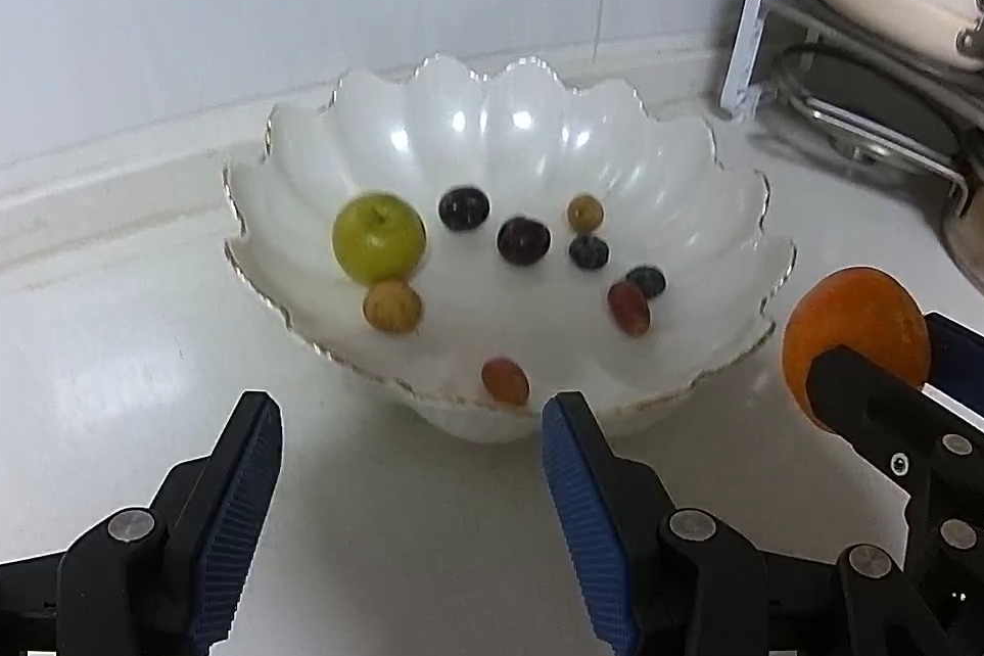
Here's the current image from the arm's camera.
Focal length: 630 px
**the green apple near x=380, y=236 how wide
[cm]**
Best guess: 4.7cm.

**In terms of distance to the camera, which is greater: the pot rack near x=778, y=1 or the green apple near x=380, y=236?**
The pot rack, it's more distant.

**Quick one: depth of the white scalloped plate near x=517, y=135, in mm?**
About 410mm.

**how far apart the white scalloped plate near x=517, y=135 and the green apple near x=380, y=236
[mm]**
Best guess: 150mm.

